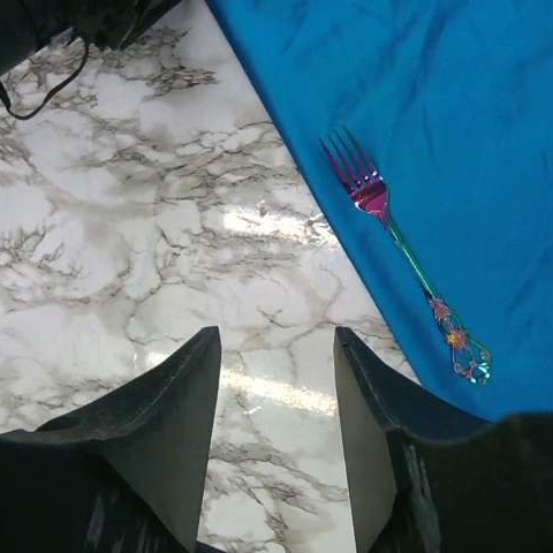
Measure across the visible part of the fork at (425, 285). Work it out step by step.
True size ~ 21.2 cm
Endpoints: (331, 131), (485, 383)
Size in the image = sqrt((485 - 331)**2 + (383 - 131)**2) = 295 px
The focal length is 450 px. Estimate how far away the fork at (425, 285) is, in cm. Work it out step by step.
Distance = focal length * true size / size in the image = 450 * 21.2 / 295 = 32.3 cm
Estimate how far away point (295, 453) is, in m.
0.35
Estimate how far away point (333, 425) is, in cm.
33.8
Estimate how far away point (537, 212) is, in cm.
29.9
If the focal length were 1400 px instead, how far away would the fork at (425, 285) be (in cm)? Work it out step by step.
Distance = focal length * true size / size in the image = 1400 * 21.2 / 295 = 100.6 cm
